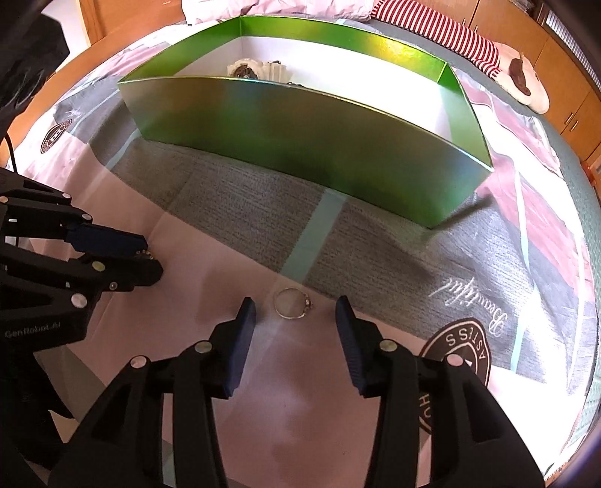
### Who is nearer to the camera, the spot at pixel (329,60) or the spot at pixel (293,206)?
1: the spot at pixel (293,206)
2: the spot at pixel (329,60)
1

### Say the depth of the spot at pixel (351,250).
1: 14 cm
2: 29 cm
1

### How much more distant than the spot at pixel (372,255) is the spot at pixel (426,86)?
1: 6 cm
2: 2 cm
3: 3 cm
4: 5 cm
1

### Depth to the spot at pixel (337,104), please.
1: 10 cm
2: 41 cm
3: 20 cm
1

### From the camera, how far is the spot at pixel (325,384)?
1: 5 cm
2: 11 cm
2

### How much distance lies between the spot at pixel (372,255) and the spot at pixel (293,206), point to point?
1: 6 cm
2: 3 cm
3: 12 cm
4: 2 cm
1

